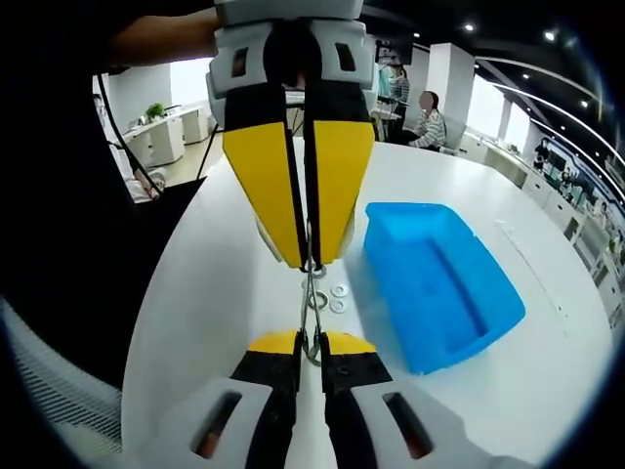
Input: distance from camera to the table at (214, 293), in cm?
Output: 17 centimetres
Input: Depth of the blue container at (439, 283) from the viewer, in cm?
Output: 19 centimetres
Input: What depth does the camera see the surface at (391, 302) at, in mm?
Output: 165 millimetres
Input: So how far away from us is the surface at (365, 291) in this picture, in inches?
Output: 7 inches
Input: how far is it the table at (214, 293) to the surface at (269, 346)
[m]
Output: 0.12 metres
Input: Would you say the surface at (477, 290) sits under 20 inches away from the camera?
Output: yes
